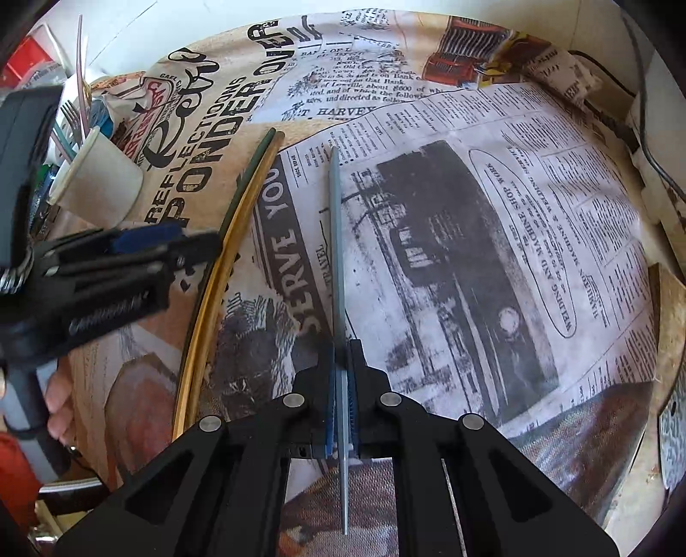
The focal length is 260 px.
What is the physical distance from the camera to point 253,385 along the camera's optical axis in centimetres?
13.5

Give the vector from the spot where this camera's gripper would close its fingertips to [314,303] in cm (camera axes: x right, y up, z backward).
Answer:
(-1.2, 2.6, -1.1)

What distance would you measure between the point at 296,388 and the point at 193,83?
0.433 m

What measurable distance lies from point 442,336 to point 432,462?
0.079m

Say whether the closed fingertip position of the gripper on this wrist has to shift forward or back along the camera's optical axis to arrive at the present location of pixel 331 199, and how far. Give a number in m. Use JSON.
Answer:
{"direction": "forward", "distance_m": 0.022}

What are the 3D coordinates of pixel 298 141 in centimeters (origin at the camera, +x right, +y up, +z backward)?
(-2.8, 10.6, -17.7)

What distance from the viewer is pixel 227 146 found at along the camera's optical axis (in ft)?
0.640

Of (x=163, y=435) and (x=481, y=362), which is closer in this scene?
(x=481, y=362)

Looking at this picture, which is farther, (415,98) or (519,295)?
(415,98)

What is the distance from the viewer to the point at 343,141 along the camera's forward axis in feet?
0.547

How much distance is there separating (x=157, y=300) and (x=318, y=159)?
13.5 cm

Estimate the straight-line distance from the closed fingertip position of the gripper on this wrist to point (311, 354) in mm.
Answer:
14

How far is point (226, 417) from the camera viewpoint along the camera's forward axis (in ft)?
0.436

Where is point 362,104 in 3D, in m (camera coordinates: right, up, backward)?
(0.021, 0.141, -0.175)

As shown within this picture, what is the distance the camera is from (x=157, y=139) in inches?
9.45

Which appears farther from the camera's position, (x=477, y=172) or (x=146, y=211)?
(x=146, y=211)

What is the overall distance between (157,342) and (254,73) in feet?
0.998

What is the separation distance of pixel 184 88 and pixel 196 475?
456 millimetres

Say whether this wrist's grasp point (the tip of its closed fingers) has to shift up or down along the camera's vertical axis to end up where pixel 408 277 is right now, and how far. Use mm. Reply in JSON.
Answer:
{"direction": "up", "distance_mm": 39}

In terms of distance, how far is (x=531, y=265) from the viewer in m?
0.118

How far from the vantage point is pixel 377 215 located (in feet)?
0.472

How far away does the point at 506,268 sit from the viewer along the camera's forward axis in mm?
121

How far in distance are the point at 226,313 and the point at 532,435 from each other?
0.623 feet

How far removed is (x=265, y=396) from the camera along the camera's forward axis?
0.132 metres

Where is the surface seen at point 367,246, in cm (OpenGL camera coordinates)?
(1.7, 2.0, -14.1)

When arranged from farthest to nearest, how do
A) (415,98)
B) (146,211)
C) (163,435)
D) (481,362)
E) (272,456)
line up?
(146,211) > (415,98) > (163,435) > (481,362) > (272,456)

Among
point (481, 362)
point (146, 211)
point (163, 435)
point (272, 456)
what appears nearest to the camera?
point (272, 456)
